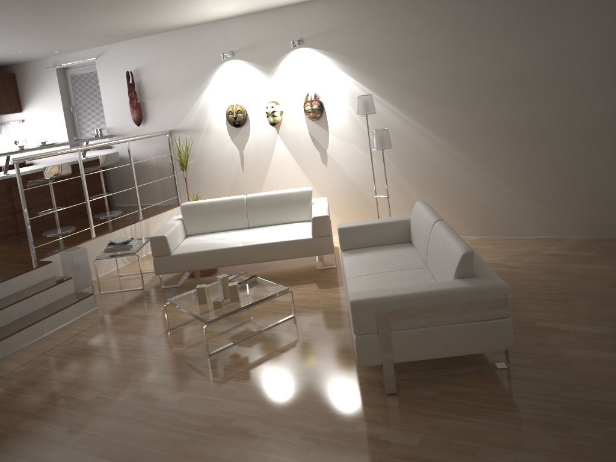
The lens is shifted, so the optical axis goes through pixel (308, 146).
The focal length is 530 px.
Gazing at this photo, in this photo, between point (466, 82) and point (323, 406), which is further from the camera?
point (466, 82)

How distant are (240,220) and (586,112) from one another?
364 centimetres

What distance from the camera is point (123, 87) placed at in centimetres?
749

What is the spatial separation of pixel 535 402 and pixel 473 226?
116 inches

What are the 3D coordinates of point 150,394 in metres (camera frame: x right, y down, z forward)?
(-1.00, 1.58, 3.35)

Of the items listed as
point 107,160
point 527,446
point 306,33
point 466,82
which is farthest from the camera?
point 107,160

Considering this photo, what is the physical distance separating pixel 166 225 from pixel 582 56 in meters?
4.43

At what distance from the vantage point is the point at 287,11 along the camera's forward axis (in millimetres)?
6209

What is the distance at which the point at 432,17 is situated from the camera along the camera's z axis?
5.50 m

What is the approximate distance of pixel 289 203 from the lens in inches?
225

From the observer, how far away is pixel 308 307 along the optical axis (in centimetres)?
439

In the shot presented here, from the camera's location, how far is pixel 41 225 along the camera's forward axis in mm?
6804

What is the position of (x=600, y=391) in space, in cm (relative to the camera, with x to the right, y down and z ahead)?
(155, 130, 280)

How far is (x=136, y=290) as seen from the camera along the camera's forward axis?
17.6 feet

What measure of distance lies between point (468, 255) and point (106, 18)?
437 cm

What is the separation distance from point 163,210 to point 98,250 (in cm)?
120

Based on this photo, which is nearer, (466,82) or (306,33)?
(466,82)

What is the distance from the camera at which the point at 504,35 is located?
5.22 metres

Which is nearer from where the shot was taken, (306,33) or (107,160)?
(306,33)

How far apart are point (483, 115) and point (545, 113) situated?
1.89ft

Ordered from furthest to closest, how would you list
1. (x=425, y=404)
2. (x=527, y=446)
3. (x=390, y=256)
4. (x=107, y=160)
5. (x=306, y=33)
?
(x=107, y=160)
(x=306, y=33)
(x=390, y=256)
(x=425, y=404)
(x=527, y=446)

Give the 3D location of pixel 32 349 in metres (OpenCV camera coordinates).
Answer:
(-2.23, 1.64, 4.28)

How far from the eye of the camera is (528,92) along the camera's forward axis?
17.1ft
